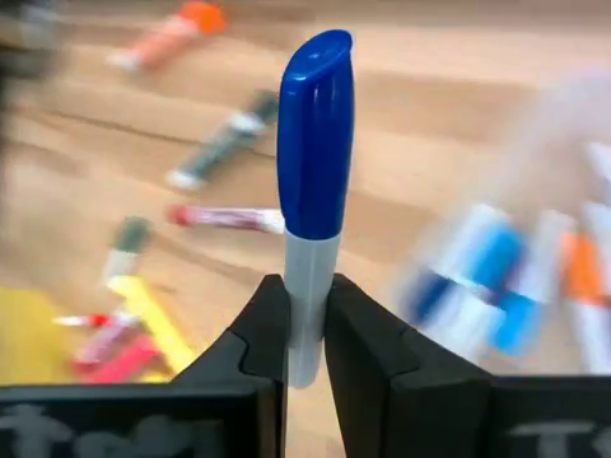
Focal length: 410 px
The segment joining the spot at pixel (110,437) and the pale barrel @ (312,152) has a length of 54 mm.
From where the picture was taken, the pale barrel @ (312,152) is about 74 mm away.
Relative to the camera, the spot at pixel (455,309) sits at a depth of 262 mm.
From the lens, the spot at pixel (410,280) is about 285 mm away.
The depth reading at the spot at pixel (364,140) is 302 mm.
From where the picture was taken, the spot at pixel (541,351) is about 249 mm away.
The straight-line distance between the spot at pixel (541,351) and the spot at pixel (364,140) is 172 mm.
